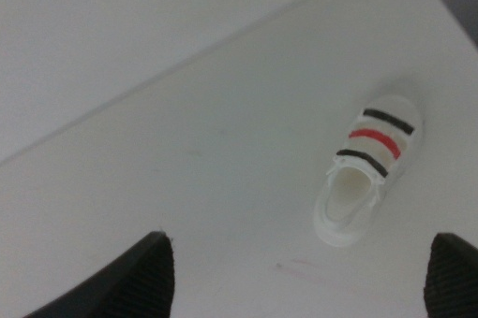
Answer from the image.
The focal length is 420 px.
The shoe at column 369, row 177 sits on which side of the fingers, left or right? right
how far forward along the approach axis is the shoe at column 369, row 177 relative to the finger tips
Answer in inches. 7.3 inches
